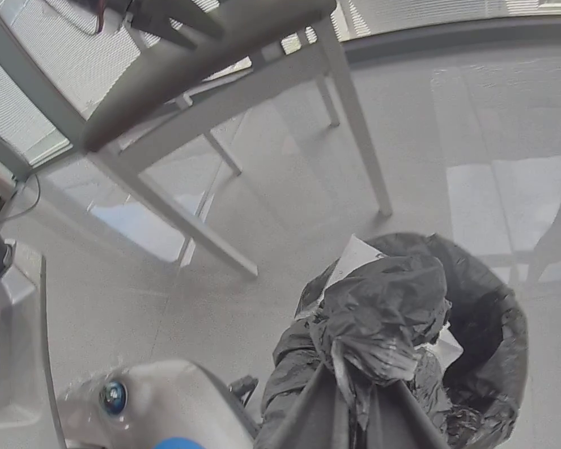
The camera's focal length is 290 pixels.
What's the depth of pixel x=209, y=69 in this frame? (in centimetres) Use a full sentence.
Pixel x=209, y=69 appears at a camera distance of 30.3 cm.
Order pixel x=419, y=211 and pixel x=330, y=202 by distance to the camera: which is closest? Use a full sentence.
Of pixel x=419, y=211 and pixel x=330, y=202, the camera is closer to pixel x=419, y=211.
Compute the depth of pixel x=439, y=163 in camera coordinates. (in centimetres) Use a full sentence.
The distance between the camera and pixel x=439, y=163 comes out to 59.1 cm.
